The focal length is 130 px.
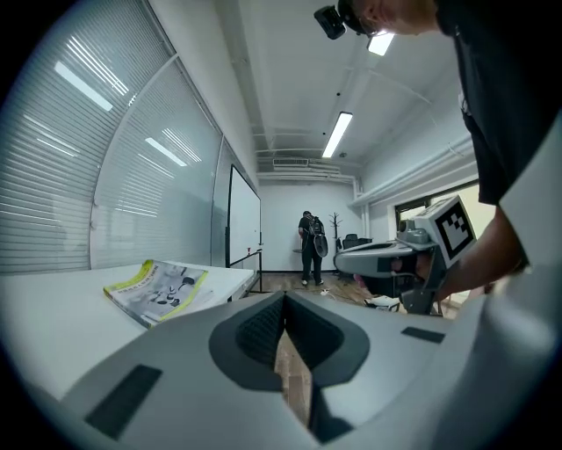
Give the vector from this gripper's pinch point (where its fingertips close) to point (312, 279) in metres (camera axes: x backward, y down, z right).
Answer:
(-2.901, 1.246, 0.726)

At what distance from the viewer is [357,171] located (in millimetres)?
3493

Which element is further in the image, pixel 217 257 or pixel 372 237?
pixel 372 237

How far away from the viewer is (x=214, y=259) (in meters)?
1.378

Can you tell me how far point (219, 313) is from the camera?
2.69 inches

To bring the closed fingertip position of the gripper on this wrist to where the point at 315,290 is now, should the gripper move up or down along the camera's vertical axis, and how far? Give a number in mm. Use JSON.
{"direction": "down", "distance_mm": 1239}

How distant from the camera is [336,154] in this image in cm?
315.4

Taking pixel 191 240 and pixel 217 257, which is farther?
pixel 217 257

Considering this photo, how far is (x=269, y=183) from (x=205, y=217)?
108.80 inches

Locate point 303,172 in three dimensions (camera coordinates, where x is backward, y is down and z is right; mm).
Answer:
(-3304, -1391, 570)

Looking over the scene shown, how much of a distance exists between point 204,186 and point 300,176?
2.695 metres

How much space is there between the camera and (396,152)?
6.813ft

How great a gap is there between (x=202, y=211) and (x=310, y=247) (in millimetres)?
2184

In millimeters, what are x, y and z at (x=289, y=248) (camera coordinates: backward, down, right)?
(-3547, 609, 210)

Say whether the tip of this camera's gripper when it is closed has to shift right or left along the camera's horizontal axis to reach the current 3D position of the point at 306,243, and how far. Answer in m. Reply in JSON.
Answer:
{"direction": "right", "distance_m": 0.529}

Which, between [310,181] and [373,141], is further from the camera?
[310,181]

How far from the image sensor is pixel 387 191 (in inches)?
90.70

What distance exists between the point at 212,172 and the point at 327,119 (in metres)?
2.443

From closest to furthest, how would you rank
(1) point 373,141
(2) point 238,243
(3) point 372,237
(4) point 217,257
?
(2) point 238,243 < (4) point 217,257 < (1) point 373,141 < (3) point 372,237

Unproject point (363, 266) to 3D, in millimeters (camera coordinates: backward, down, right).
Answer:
(-146, 51, 103)

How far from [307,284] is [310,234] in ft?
3.676

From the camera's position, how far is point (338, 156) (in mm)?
3214

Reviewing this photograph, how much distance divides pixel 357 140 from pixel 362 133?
0.808ft

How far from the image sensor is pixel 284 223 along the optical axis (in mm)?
3598

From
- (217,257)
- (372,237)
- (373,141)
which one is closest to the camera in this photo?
(217,257)

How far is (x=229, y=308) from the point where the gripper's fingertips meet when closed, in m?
0.054

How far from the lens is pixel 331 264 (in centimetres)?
350.0
